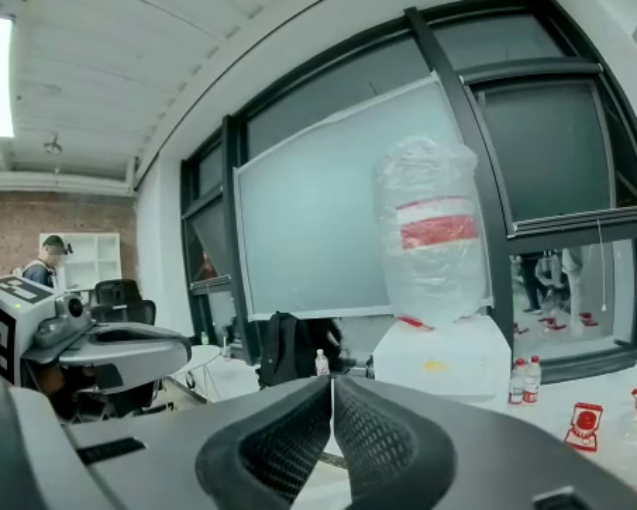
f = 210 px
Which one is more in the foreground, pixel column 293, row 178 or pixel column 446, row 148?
Pixel column 446, row 148
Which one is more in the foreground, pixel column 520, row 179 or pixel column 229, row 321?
Pixel column 520, row 179
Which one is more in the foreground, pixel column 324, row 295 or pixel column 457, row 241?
Pixel column 457, row 241
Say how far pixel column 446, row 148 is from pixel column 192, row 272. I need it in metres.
Approx. 2.73 m
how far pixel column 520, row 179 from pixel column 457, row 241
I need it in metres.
Approx. 0.81 m
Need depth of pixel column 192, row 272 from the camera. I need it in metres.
Approx. 2.39 m
